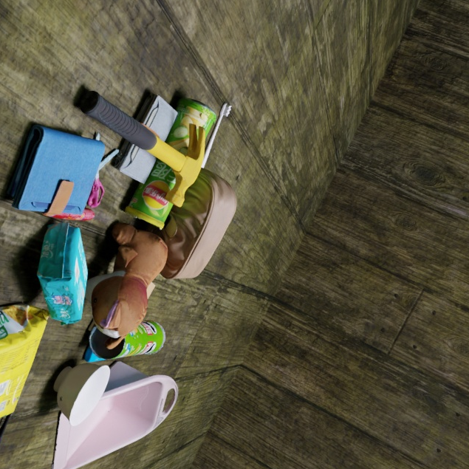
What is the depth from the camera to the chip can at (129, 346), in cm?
132.0
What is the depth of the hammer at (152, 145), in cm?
98.4
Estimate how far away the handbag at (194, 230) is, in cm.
120.6
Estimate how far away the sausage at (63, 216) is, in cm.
94.7
